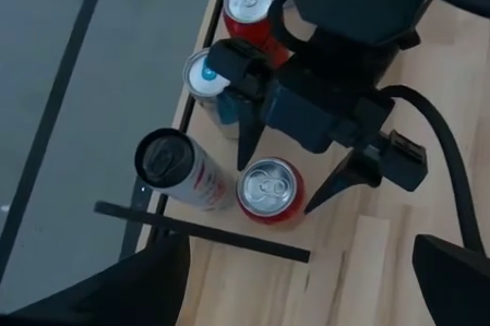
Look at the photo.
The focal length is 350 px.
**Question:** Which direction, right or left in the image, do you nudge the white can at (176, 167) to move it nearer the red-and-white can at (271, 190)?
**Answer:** Right.

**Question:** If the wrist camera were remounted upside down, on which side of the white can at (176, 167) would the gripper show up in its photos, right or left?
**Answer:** Left.

